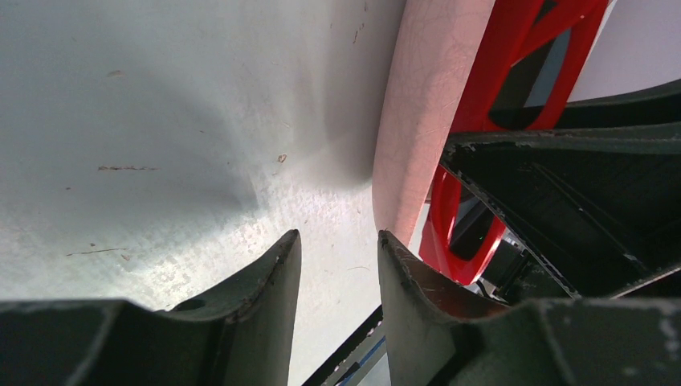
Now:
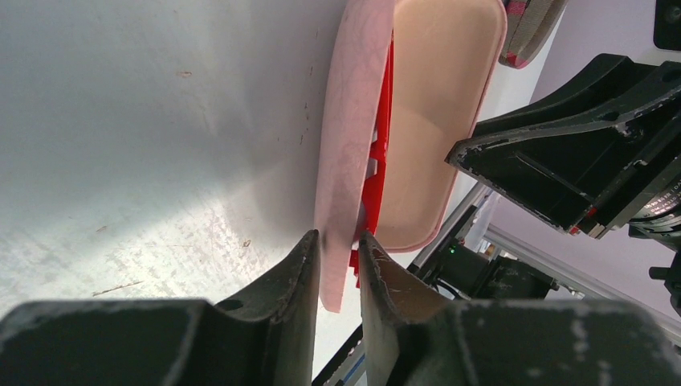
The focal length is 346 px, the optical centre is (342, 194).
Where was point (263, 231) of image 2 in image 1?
[300, 147]
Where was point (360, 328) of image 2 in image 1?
[382, 307]
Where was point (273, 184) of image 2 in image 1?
[318, 87]
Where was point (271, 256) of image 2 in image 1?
[306, 185]
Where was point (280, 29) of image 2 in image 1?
out of view
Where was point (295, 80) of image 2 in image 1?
out of view
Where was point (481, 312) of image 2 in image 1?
on the gripper
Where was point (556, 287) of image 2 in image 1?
hidden
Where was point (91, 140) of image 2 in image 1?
out of view
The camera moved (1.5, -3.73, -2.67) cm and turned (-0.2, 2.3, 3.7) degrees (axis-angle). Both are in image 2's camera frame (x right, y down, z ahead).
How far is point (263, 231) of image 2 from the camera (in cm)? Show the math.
Match in image 1: (300, 147)
Lens distortion: small
Without the rotation = (300, 147) rotated by (0.2, -2.3, -3.7) degrees = (283, 149)
Parallax in y = 149 − 231 = -82 px
Pixels from centre = 149 − 194 = -45 px
Depth = (focal length × move down − pixels from centre × move ahead) ÷ parallax = (346 × (-3.73) − (-45) × (-2.67)) ÷ (-82) = (-1290.58 − 120.15) ÷ (-82) = -1410.73 ÷ (-82) = 17.2 cm
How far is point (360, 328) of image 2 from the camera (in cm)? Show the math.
Match in image 1: (382, 307)
Lens distortion: small
Without the rotation = (382, 307) rotated by (0.2, -2.3, -3.7) degrees = (375, 303)
Parallax in y = 303 − 328 = -25 px
Pixels from centre = 303 − 194 = 109 px
Depth = (focal length × move down − pixels from centre × move ahead) ÷ parallax = (346 × (-3.73) − 109 × (-2.67)) ÷ (-25) = (-1290.58 − (-291.03)) ÷ (-25) = -999.55 ÷ (-25) = 40.0 cm
